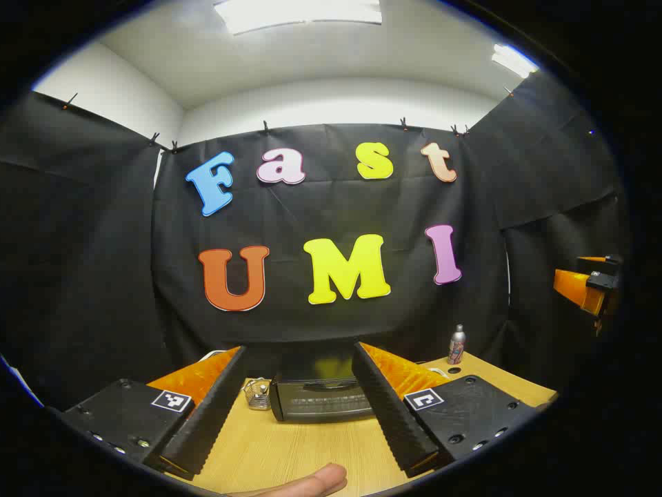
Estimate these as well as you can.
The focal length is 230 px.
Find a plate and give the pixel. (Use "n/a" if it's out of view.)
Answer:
n/a
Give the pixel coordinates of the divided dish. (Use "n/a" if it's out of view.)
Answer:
n/a
Say the depth of the spot at pixel (238, 257). In inches, please.
Answer:
The spot at pixel (238, 257) sits about 32.7 inches away.
Please identify which of the spot at pixel (323, 178) and the spot at pixel (138, 312) is nearest the camera.
Answer:
That's the spot at pixel (138, 312).
What's the depth to the black electric oven at (321, 399)? In inches, please. (Use "n/a" if it's out of view.)
Answer:
It's roughly 15.8 inches from the lens.
